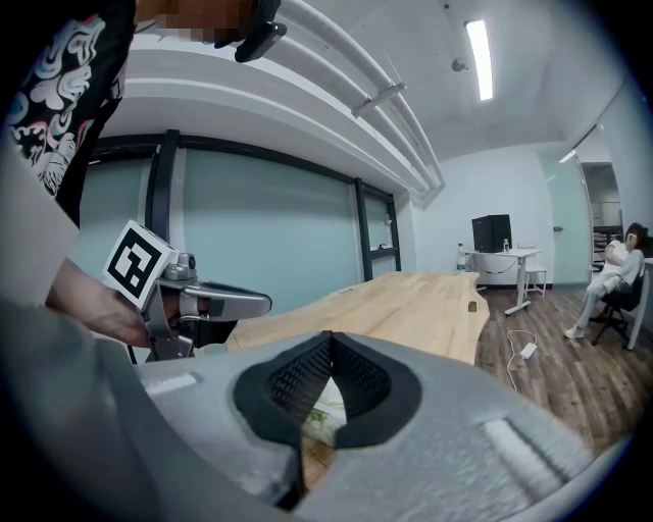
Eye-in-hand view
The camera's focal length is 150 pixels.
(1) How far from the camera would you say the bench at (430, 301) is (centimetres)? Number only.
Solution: 60.7
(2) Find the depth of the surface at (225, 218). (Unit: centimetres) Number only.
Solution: 85.9
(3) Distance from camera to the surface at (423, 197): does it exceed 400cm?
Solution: no
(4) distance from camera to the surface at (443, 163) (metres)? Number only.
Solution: 2.513
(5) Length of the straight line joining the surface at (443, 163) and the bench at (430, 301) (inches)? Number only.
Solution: 136.5
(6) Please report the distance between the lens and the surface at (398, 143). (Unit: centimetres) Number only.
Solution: 133.8
